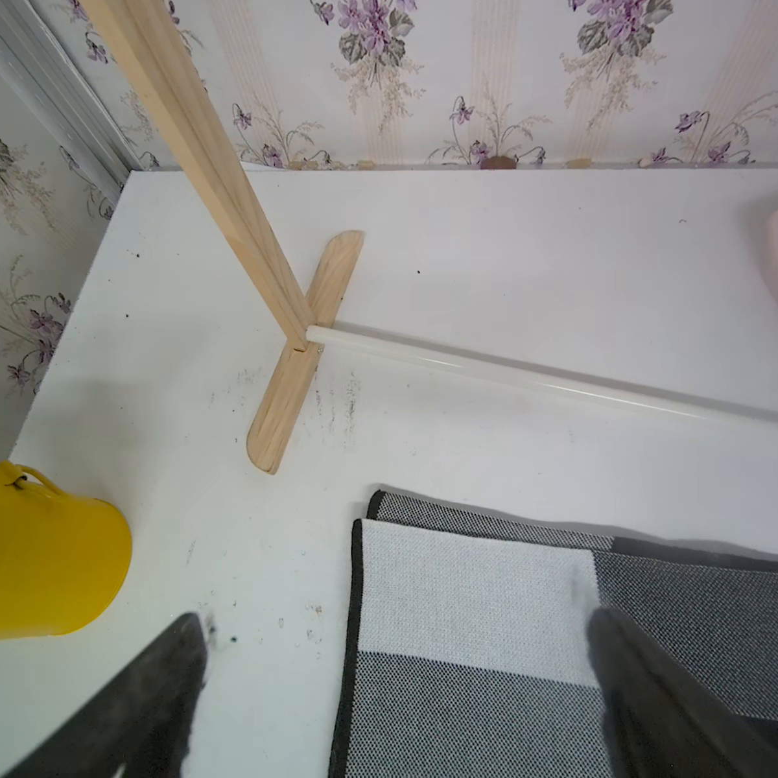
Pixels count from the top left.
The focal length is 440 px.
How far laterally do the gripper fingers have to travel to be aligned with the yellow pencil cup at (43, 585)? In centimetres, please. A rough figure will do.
left 22 cm

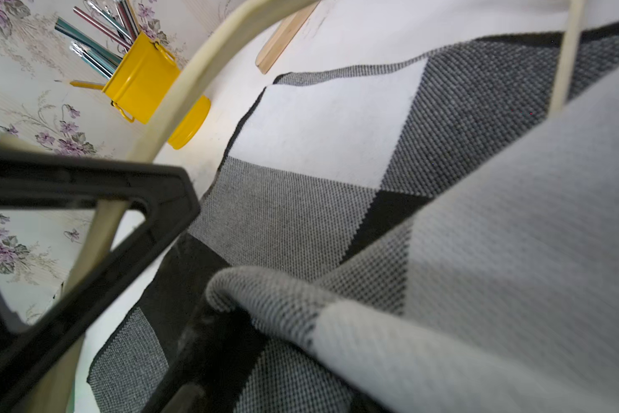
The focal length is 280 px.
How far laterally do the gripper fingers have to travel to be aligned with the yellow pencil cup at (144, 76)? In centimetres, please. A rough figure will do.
left 16 cm

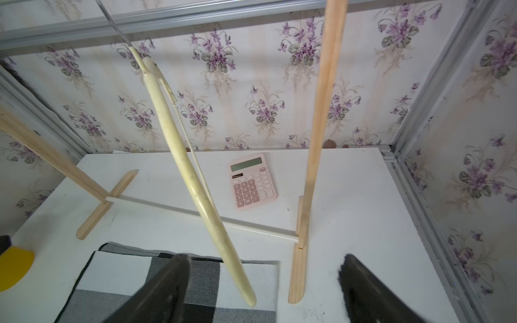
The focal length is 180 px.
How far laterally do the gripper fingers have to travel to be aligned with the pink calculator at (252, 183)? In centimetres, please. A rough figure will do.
left 3 cm

